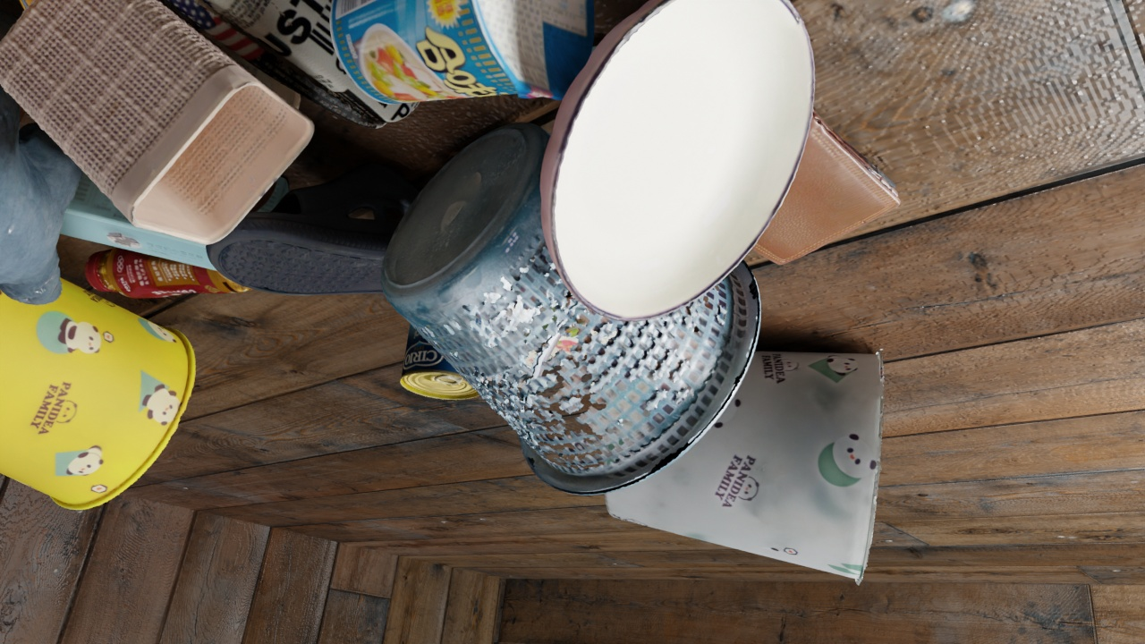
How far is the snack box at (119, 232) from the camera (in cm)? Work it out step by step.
Opposite edges: (67, 208), (272, 209)
Real span ≈ 15.8 cm
Span in pixels = √((272 − 67)² + (209 − 208)²) = 205 px
Focal length ≈ 820 px
Distance = focal length × real span ÷ span in pixels = 820 × 15.8 ÷ 205 = 63.2 cm
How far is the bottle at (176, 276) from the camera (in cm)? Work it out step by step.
Opposite edges: (89, 257), (248, 290)
Real span ≈ 15.2 cm
Span in pixels = √((248 − 89)² + (290 − 257)²) = 162 px
Distance = focal length × real span ÷ span in pixels = 820 × 15.2 ÷ 162 = 76.9 cm
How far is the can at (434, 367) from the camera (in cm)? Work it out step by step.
Opposite edges: (409, 327), (478, 396)
Real span ≈ 9.1 cm
Span in pixels = √((478 − 409)² + (396 − 327)²) = 98 px
Distance = focal length × real span ÷ span in pixels = 820 × 9.1 ÷ 98 = 76.1 cm
